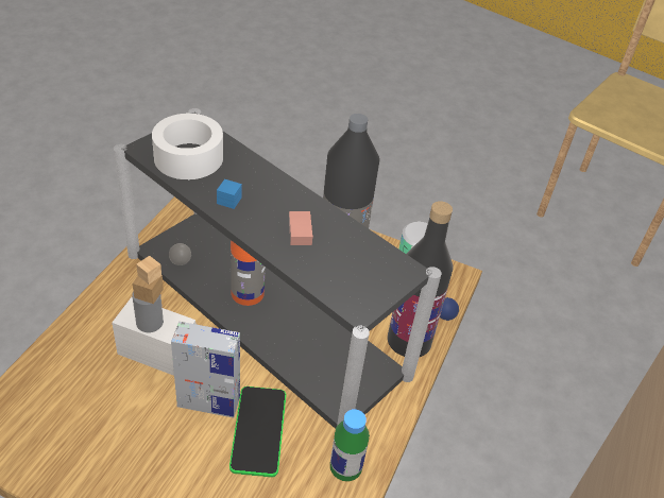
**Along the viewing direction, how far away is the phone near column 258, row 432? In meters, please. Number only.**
1.143

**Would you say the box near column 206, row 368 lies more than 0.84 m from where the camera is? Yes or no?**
yes

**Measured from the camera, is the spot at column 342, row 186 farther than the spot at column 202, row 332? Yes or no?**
yes

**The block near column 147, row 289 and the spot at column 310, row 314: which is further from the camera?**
spot at column 310, row 314

